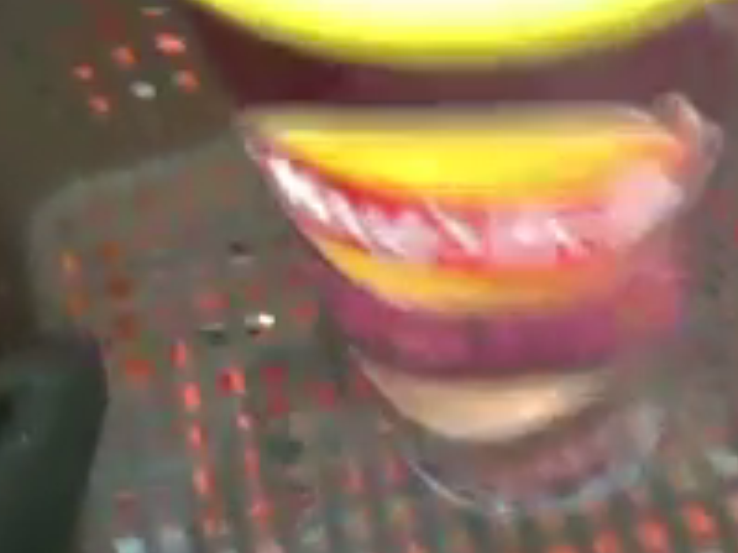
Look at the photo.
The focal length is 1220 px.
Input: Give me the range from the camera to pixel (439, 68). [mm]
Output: 117
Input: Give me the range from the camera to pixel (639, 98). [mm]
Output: 128
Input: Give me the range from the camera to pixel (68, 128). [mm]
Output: 321
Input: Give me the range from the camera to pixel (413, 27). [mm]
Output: 112
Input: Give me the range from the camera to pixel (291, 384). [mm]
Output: 315
